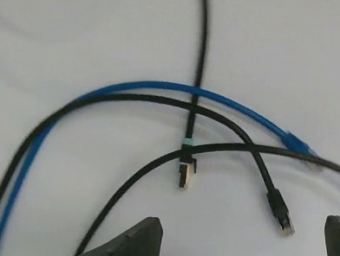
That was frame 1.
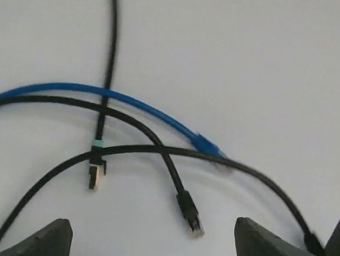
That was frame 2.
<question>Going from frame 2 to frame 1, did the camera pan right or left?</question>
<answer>left</answer>
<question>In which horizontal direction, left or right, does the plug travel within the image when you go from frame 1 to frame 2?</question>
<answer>left</answer>
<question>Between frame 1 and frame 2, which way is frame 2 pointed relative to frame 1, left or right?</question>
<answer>right</answer>
